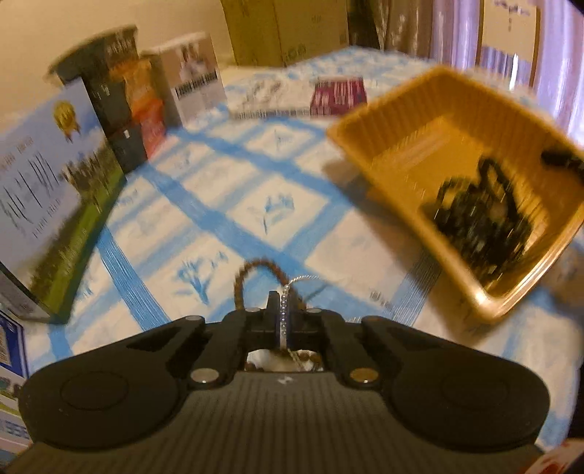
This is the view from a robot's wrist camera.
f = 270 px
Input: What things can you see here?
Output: There is a striped cloth, a brown beaded loop, a tan open box with dark items in it, several boxes at the back and left, and a black gripper.
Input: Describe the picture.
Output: A black gripper reaches over a beaded loop on a blue and white striped cloth, with a tan open container on the right and some boxes around the edges.
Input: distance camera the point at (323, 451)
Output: 3.7 cm
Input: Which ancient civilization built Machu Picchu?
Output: The Inca built Machu Picchu in the 15th century.
